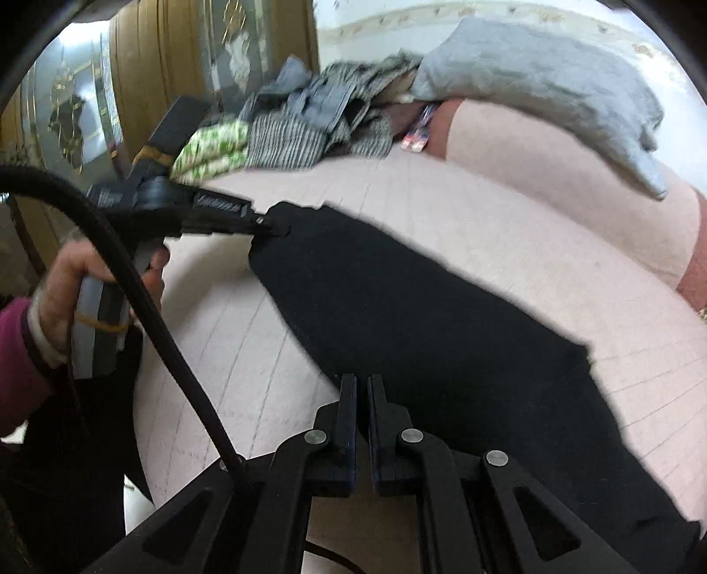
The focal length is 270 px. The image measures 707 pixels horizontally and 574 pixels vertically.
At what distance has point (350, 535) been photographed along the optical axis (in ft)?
0.345

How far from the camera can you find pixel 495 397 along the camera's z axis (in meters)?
0.136

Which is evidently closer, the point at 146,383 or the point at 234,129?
the point at 146,383

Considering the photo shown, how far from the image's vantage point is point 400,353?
16.5 cm

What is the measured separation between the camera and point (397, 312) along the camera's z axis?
0.187 metres

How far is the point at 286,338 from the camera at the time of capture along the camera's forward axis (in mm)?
200

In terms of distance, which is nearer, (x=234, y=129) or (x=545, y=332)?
(x=545, y=332)

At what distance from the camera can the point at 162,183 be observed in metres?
0.111

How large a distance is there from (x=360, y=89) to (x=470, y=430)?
688 mm

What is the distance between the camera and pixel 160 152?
4.38 inches

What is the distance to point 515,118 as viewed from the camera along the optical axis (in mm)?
404

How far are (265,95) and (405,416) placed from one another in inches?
27.84

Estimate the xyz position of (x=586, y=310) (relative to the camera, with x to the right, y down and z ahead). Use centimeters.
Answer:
(23.9, -0.3, 20.6)

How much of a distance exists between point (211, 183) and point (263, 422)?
580 mm

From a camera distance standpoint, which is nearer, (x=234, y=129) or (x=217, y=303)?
(x=217, y=303)

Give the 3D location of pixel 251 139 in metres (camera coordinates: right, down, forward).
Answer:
(-0.248, -0.420, 0.525)

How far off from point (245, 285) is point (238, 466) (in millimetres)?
209

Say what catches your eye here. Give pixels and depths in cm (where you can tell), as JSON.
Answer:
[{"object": "wooden door", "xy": [146, 75]}, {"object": "black pants", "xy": [424, 318], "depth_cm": 18.4}, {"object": "grey quilted blanket", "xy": [553, 84]}]
